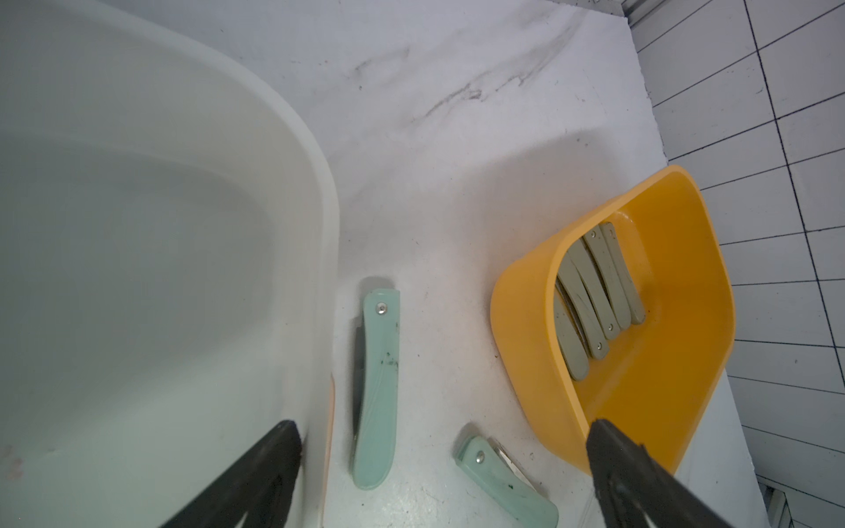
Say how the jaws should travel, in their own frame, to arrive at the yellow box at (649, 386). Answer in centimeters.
Right 18.4 centimeters, down 11.6 centimeters, forward 12.3 centimeters

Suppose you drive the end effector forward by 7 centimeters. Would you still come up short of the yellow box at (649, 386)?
Yes

